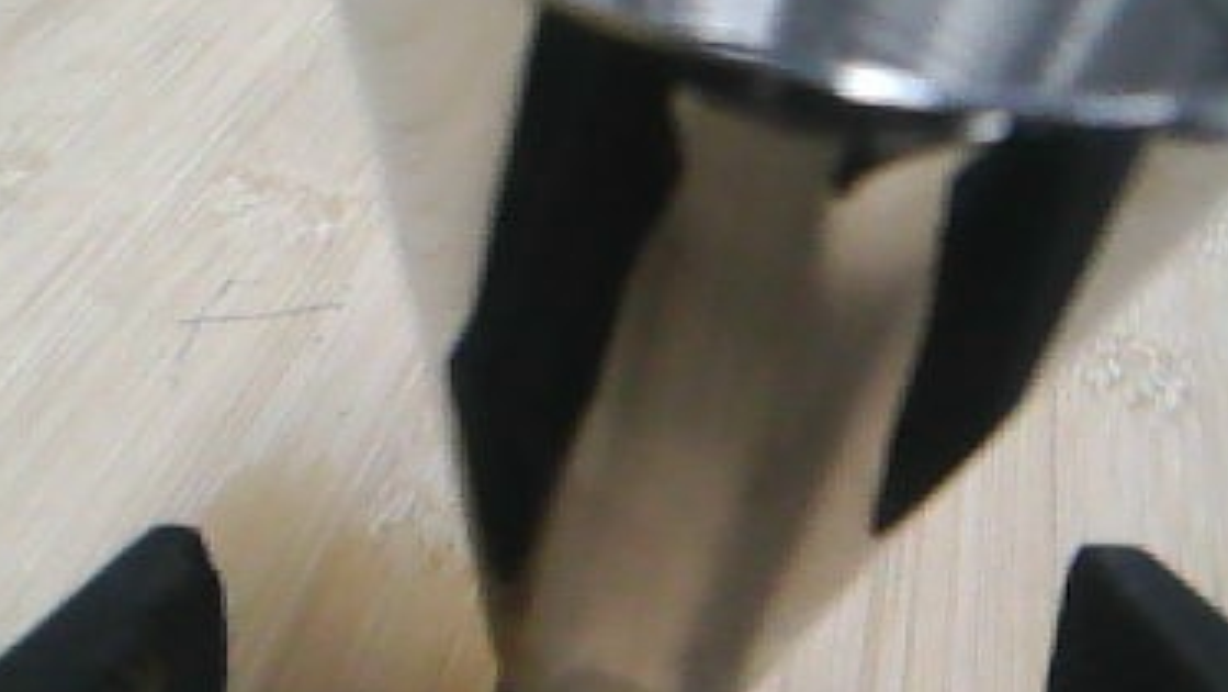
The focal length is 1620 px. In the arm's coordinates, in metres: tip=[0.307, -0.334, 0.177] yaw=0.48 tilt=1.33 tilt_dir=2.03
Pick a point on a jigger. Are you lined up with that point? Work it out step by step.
Jigger: pixel (821, 8)
Where the gripper would land, going straight down: (645, 649)
Error right in the picture ≈ 0.001 m
Error up in the picture ≈ 0.003 m
Picture right, in the arm's axes = (cos(yaw), sin(yaw)) = (cos(0.48), sin(0.48)) = (0.887, 0.462)
Picture up, in the arm's axes = (-sin(yaw), cos(yaw)) = (-0.462, 0.887)
Move = error right · picture right + error up · picture up = 0.001 · (0.887, 0.462) + 0.003 · (-0.462, 0.887) = (0.000, 0.003) m
Goal = tip + move = (0.307, -0.334) + (0.000, 0.003) = (0.307, -0.331) m
Distance to move = √(0.000² + 0.003²) = 0.003 m
Lined up (within 0.02 m)? 0.003 < 0.02, so yes
